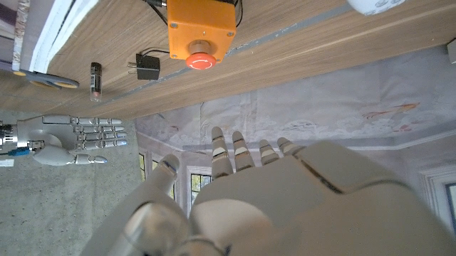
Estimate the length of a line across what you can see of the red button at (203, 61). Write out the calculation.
Actual size: about 3.6 cm
Opposite edges: (186, 61), (215, 61)
Apparent size = 215 - 186 = 29 px
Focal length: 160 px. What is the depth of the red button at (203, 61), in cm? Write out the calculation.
Distance from the camera = focal length * actual size / apparent size = 160 * 3.6 / 29 = 19.9 cm
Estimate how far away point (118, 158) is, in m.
0.92
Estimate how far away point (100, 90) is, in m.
0.35
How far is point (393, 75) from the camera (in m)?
0.40
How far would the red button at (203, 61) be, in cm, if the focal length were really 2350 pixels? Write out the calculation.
Distance from the camera = focal length * actual size / apparent size = 2350 * 3.6 / 29 = 291.7 cm
